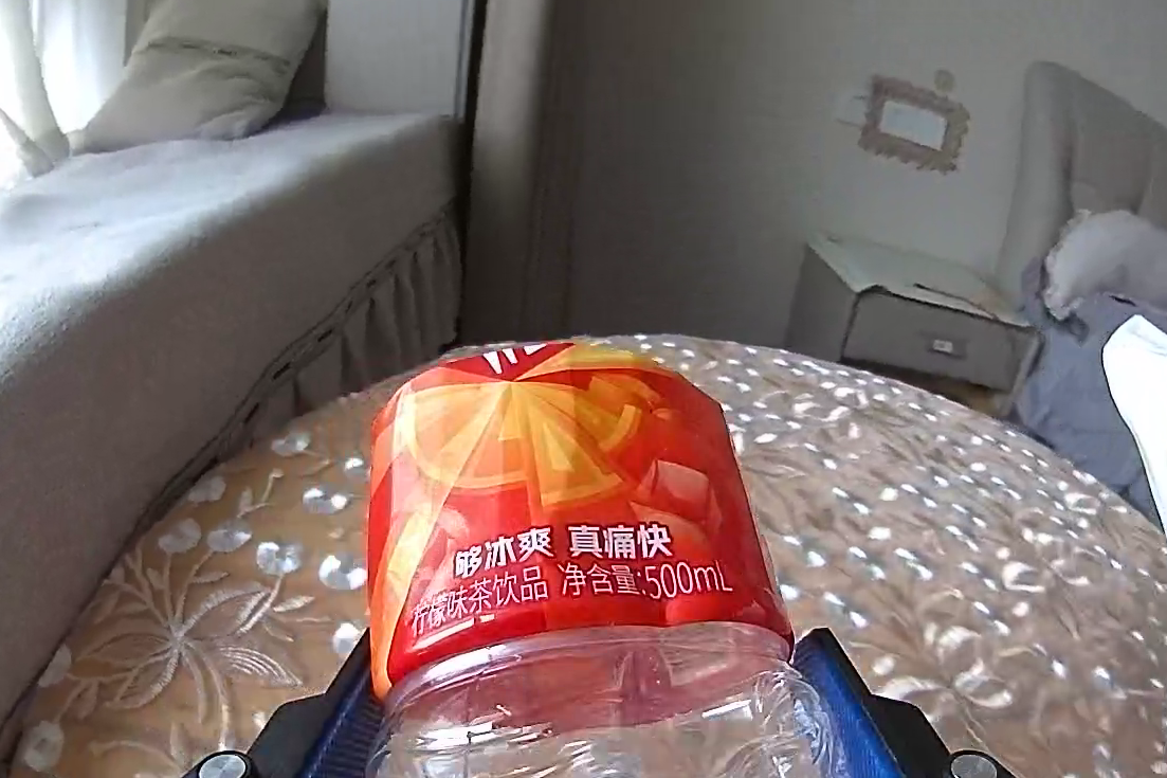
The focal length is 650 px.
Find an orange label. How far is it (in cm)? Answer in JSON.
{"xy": [558, 486], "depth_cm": 9.7}
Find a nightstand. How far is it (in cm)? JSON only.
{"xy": [869, 305], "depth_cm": 116.6}
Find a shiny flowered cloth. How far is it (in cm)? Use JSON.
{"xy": [987, 586], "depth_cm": 33.1}
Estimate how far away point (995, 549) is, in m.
0.359
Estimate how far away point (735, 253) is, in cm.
146.3
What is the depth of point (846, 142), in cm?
128.9
